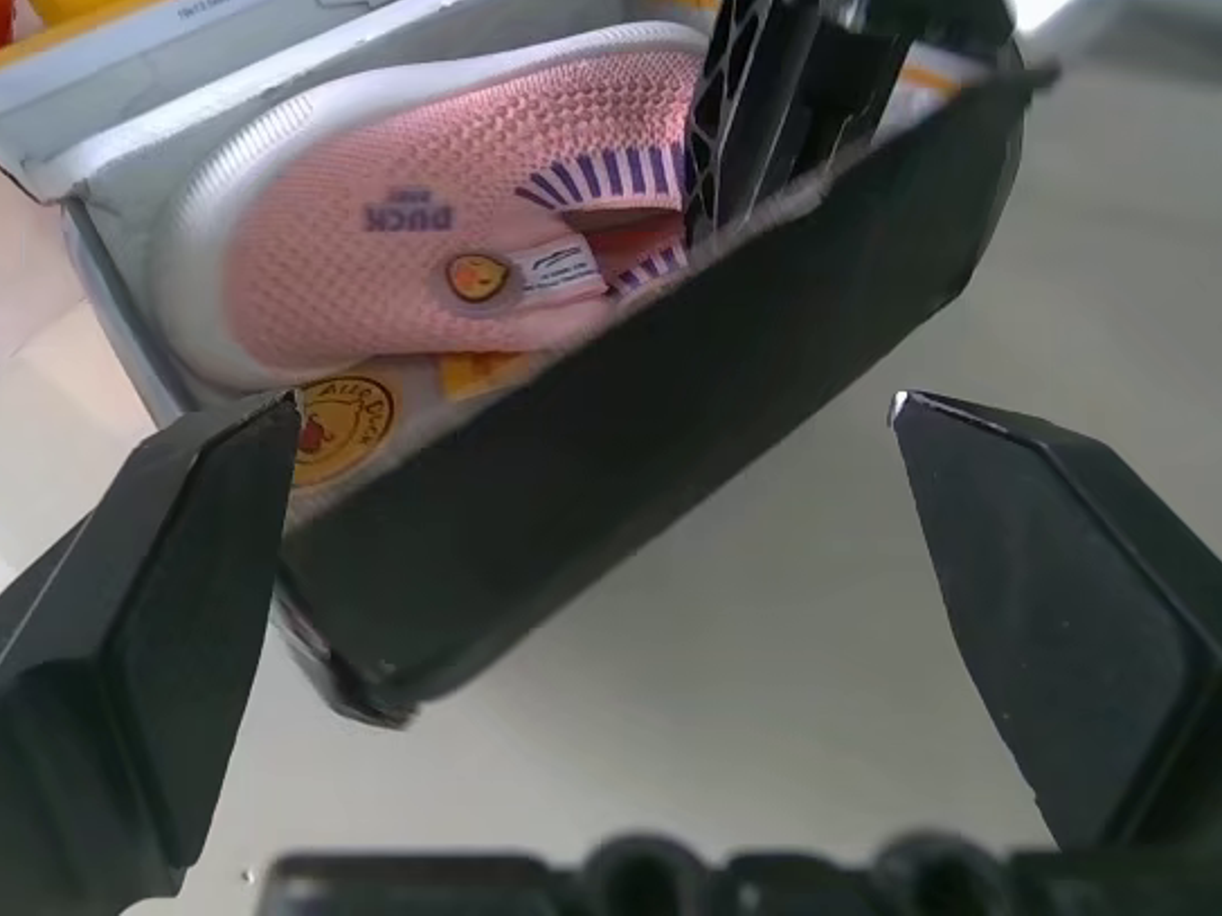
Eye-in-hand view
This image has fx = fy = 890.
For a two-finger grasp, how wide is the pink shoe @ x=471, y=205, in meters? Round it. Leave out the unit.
0.07
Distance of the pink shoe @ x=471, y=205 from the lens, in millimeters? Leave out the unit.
221
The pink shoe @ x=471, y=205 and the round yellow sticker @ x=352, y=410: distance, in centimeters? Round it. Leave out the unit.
6
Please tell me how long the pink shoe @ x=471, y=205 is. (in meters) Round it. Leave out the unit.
0.14
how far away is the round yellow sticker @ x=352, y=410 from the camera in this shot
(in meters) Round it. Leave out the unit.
0.22
